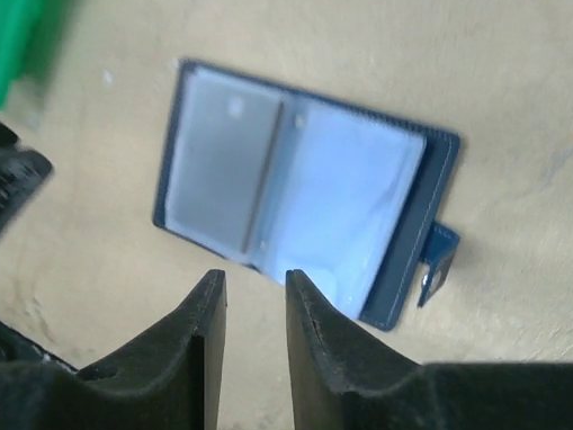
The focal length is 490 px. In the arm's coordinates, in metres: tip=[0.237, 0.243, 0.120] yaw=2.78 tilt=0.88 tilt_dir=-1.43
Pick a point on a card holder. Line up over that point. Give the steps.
Card holder: pixel (302, 180)
Where the gripper would land: (362, 232)
Error right in the picture ≈ -0.033 m
Error up in the picture ≈ 0.024 m
Picture right, in the arm's axes = (cos(yaw), sin(yaw)) = (cos(2.78), sin(2.78)) = (-0.935, 0.354)
Picture up, in the arm's axes = (-sin(yaw), cos(yaw)) = (-0.354, -0.935)
Move = error right × picture right + error up × picture up = -0.033 × (-0.935, 0.354) + 0.024 × (-0.354, -0.935) = (0.022, -0.034) m
Goal = tip + move = (0.237, 0.243) + (0.022, -0.034) = (0.259, 0.209) m
Length of the move = √(0.022² + (-0.034)²) = 0.040 m
Lined up before moving (within 0.02 m)? 0.040 ≥ 0.02, so no
